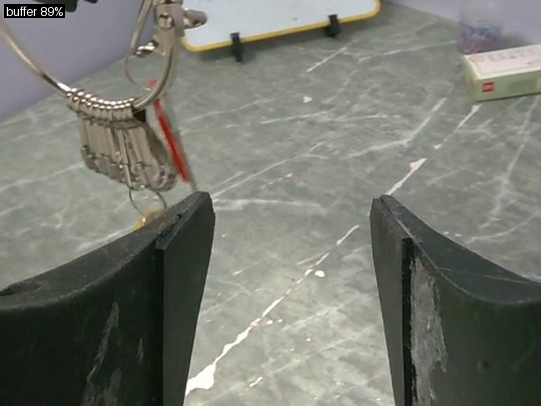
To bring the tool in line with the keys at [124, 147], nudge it left.
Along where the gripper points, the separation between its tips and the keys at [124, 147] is 3.3 centimeters.
